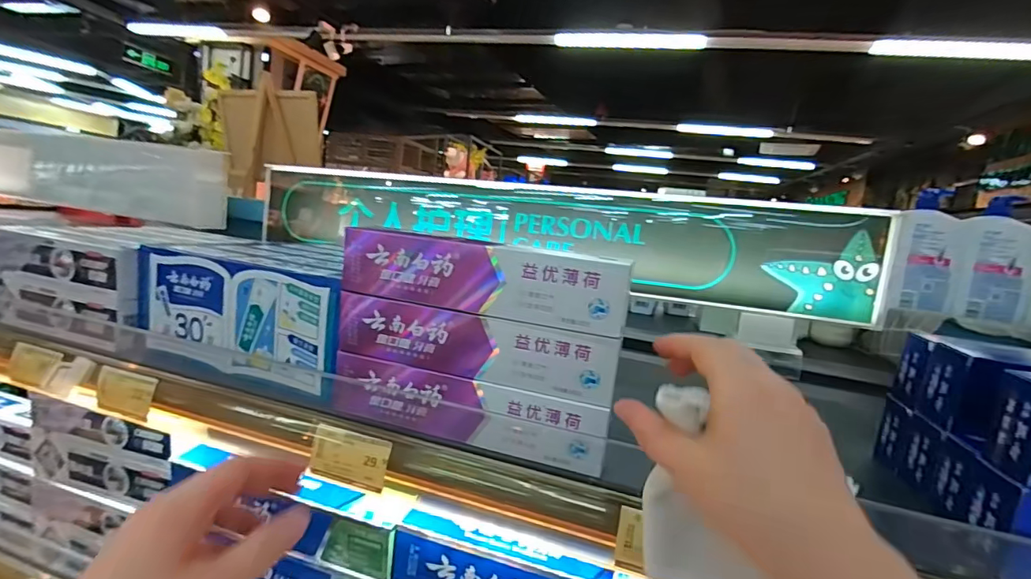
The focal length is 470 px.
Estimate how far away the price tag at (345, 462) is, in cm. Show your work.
Opposite edges: (311, 448), (387, 468)
True size ≈ 6.0 cm
Size in the image = √((387 − 311)² + (468 − 448)²) = 79 px
Distance = focal length × true size ÷ size in the image = 470 × 6.0 ÷ 79 = 35.7 cm
